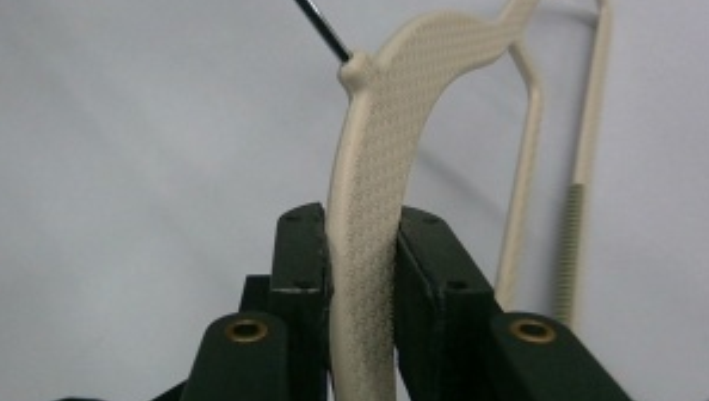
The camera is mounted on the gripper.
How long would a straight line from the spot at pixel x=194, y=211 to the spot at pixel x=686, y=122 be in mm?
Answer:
roughly 215 millimetres
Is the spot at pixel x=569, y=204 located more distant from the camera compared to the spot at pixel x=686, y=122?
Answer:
nope
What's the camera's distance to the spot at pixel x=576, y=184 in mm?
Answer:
roughly 212 millimetres
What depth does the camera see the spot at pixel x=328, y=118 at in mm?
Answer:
roughly 225 millimetres
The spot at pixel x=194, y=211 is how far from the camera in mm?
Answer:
roughly 191 millimetres
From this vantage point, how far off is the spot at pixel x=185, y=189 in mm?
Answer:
roughly 196 millimetres
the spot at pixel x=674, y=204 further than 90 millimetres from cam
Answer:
yep
